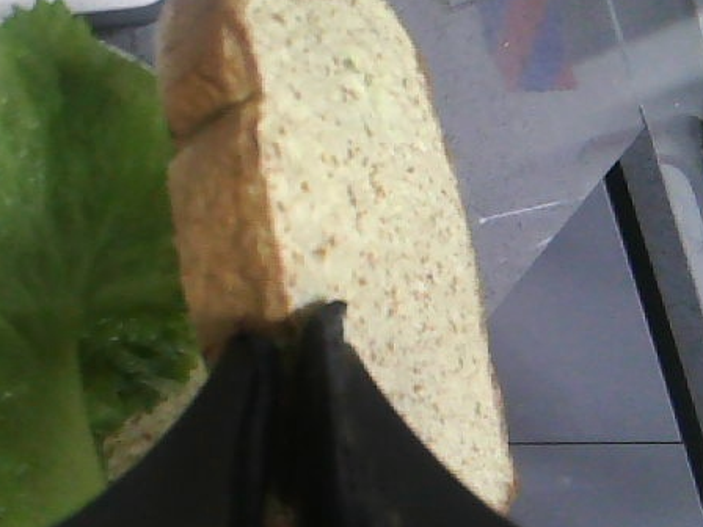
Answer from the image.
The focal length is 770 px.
[request] Depth of the spot at column 105, row 330 from the viewer?
[reply] 18.7 centimeters.
[request] What's the distance between the spot at column 113, row 109 and the spot at column 493, row 33?
[reply] That's roughly 40.4 centimeters.
[request] how far away is the spot at column 113, row 109 from the camera in this shot
[reply] Approximately 19.8 centimeters.
[request] How far is the spot at column 212, row 30 from me, looking through this camera?
[reply] Close to 12.1 centimeters.
[request] Estimate, in the real 3D scene, the distance from the spot at column 540, row 487 to the spot at column 400, row 424.
[reply] approx 108.1 centimeters
[request] the depth at the spot at column 540, row 487?
[reply] About 110.7 centimeters from the camera.
[request] I'd like to know which is nearer the camera: the spot at column 493, row 33 or the spot at column 400, row 424.
[reply] The spot at column 400, row 424, by the look of it.
